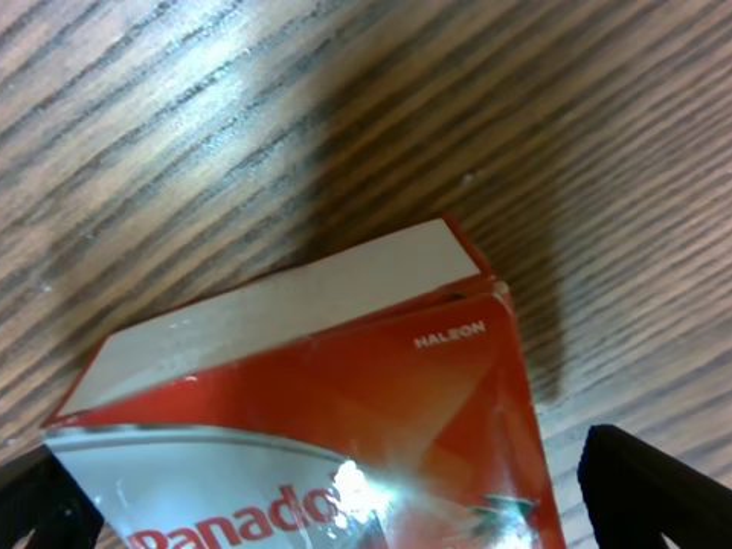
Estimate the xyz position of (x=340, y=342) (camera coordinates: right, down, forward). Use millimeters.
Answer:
(-4, 9, 69)

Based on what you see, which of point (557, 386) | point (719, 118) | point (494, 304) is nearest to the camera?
point (494, 304)

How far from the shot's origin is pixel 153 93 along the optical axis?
0.263 ft

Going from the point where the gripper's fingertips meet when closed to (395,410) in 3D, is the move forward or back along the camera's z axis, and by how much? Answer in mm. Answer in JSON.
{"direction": "back", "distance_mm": 22}

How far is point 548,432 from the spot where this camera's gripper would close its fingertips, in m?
0.050

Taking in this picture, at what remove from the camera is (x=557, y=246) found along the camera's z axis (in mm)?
96

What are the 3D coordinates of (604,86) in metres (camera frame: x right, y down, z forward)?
(0.040, -0.032, 0.085)

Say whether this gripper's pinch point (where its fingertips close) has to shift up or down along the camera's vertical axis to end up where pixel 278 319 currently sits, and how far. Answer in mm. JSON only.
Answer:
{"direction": "up", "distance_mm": 27}

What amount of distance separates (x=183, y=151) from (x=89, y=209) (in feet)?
0.069

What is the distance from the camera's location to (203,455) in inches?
2.88

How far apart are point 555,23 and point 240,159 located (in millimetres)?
56

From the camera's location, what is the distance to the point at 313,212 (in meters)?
0.090

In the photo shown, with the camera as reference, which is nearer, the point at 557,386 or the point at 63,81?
the point at 63,81

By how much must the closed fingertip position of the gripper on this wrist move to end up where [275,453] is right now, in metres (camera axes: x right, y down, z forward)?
(-0.009, -0.007, -0.021)

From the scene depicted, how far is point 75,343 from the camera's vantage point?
97mm

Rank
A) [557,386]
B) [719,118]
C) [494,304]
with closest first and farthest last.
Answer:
[494,304]
[719,118]
[557,386]

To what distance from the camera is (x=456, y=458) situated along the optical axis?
2.99 inches

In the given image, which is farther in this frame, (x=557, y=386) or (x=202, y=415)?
(x=557, y=386)

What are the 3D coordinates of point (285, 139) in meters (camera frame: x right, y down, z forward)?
(-0.014, -0.023, 0.085)

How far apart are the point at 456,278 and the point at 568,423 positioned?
0.063m

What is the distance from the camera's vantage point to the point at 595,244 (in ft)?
0.316

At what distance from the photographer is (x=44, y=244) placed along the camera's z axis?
8.9cm

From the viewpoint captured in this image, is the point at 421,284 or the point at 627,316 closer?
the point at 421,284

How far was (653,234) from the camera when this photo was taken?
9.6 cm

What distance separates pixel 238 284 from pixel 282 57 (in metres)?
0.042

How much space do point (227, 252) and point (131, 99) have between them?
0.100 ft

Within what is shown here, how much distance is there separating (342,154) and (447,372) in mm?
41
